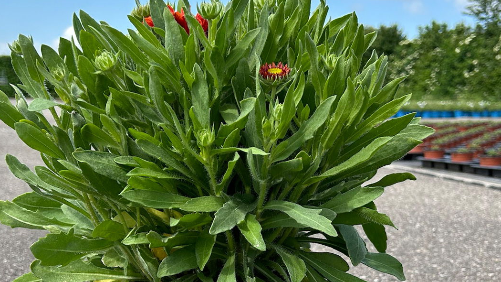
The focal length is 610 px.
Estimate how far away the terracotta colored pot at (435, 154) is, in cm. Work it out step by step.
Opposite edges: (423, 154), (444, 154)
Real size ≈ 29.6 cm
Apparent size = 444 − 423 = 21 px
Depth = focal length × real size ÷ apparent size = 610 × 29.6 ÷ 21 = 859.8 cm
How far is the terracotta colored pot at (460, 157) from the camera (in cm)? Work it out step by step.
Opposite edges: (450, 157), (473, 157)
Real size ≈ 30.9 cm
Apparent size = 473 − 450 = 23 px
Depth = focal length × real size ÷ apparent size = 610 × 30.9 ÷ 23 = 819.5 cm
